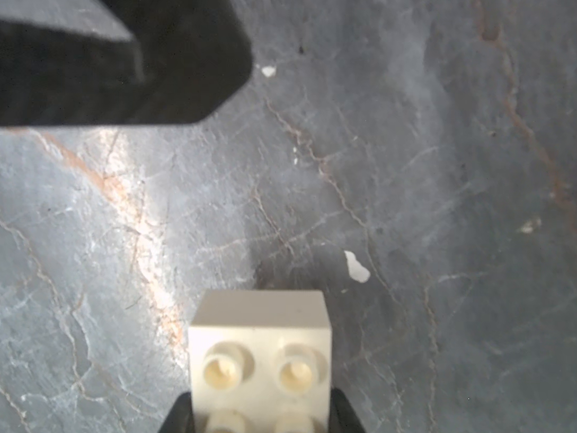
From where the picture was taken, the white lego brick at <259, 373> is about 0.078 metres away.
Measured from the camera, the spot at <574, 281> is 0.122 metres away.
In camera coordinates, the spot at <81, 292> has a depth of 0.119 metres.
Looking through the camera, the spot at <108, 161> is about 0.110 metres away.
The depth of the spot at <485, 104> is 0.109 metres.
